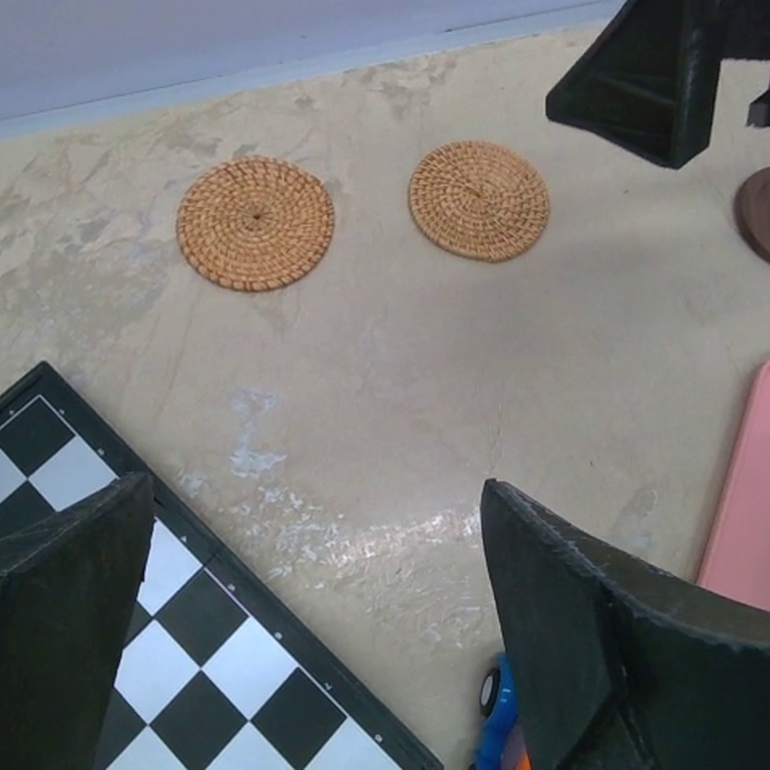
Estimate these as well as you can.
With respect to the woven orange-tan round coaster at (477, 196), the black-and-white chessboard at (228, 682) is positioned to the left in the frame.
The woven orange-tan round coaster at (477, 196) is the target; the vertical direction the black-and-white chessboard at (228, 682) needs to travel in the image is up.
